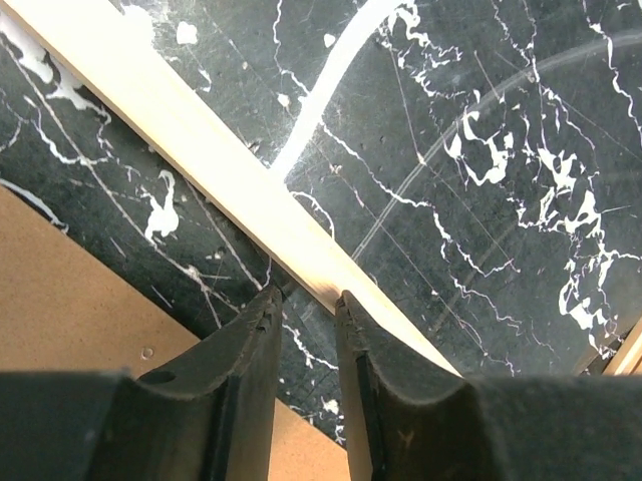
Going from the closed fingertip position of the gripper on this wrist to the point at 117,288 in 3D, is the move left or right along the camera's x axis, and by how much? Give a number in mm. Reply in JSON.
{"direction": "left", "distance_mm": 56}

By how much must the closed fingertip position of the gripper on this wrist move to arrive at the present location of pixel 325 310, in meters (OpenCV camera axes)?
(0.007, 0.009, 0.026)

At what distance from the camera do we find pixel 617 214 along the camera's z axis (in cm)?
26.6

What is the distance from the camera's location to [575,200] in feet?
0.790

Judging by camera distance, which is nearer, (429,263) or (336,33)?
(336,33)

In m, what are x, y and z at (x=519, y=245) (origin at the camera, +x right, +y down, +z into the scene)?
(0.102, 0.002, 0.225)

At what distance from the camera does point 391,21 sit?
0.160 metres

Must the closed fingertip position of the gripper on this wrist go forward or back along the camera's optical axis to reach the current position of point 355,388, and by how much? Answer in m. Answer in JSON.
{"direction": "back", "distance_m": 0.063}

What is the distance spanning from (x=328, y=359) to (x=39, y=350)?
10.5cm

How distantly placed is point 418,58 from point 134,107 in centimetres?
10.9

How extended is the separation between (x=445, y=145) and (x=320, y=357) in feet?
0.340

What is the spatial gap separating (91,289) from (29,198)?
1.19 inches

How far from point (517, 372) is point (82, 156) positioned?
0.245m

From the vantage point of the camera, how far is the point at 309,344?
0.572ft

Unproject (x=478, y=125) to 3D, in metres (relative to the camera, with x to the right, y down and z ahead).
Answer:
(0.070, -0.051, 0.193)

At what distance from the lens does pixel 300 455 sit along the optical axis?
18.2cm

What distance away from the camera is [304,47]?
0.146 meters

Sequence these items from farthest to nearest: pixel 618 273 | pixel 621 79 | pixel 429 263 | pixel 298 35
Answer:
pixel 618 273
pixel 621 79
pixel 429 263
pixel 298 35

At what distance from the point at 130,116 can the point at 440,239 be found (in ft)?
0.448

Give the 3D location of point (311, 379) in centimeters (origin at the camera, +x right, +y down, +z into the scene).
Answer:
(-0.4, 5.8, 17.9)

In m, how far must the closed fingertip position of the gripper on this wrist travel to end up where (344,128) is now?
0.063

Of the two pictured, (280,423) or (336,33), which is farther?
(280,423)

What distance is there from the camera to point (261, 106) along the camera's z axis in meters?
0.143

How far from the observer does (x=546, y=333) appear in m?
0.257

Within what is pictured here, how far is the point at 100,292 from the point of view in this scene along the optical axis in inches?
5.04

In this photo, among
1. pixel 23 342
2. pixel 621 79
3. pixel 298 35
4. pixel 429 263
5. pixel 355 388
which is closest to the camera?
pixel 355 388
